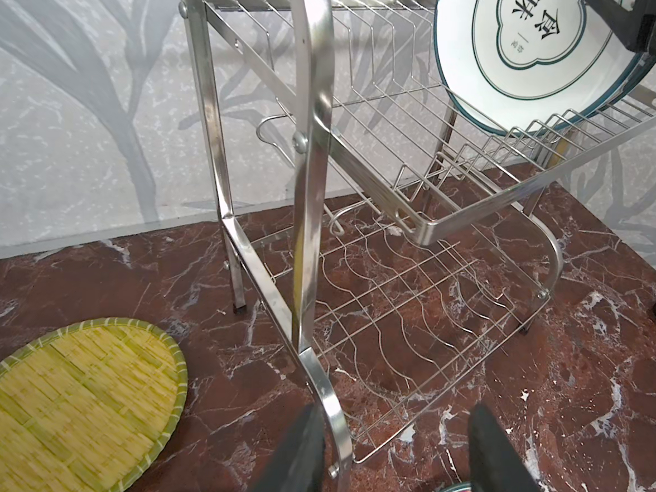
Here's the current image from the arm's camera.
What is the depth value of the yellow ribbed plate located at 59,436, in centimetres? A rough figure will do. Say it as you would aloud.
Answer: forty-one centimetres
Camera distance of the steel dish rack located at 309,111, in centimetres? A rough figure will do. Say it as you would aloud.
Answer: seventeen centimetres
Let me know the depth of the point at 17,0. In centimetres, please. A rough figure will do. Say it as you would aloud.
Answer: forty-one centimetres
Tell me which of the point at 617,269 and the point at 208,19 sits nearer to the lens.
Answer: the point at 208,19
